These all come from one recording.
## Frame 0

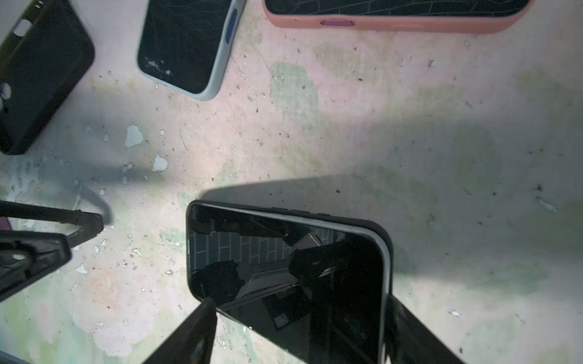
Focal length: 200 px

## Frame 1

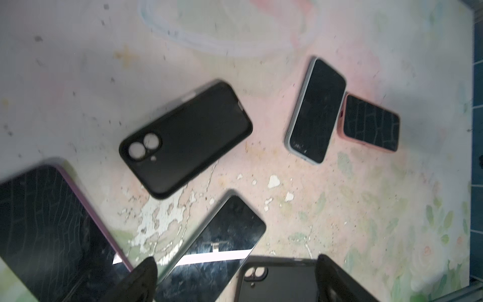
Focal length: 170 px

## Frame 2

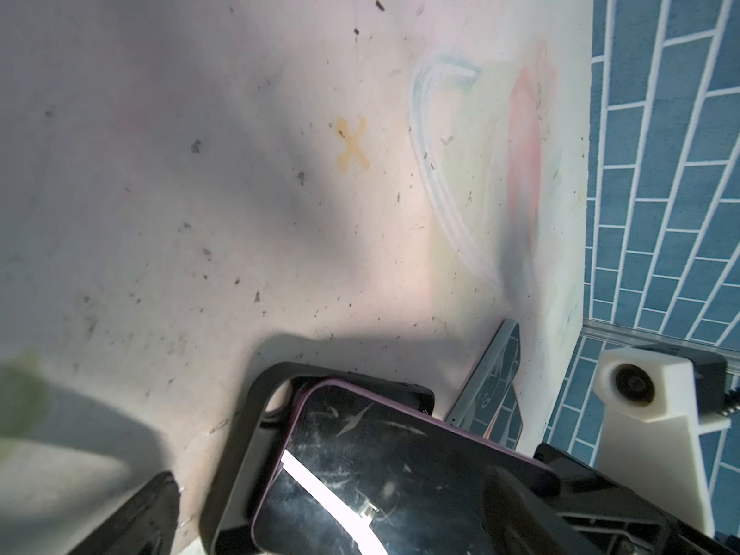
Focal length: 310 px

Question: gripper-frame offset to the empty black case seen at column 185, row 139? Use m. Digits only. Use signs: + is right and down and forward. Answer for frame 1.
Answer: -0.057, -0.023, 0.133

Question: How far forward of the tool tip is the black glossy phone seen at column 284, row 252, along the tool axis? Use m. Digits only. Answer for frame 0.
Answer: 0.032

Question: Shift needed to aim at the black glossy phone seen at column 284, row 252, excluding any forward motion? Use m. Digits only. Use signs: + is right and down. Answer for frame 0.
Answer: -0.006, -0.002

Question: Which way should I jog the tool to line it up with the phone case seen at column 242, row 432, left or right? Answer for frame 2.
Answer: left

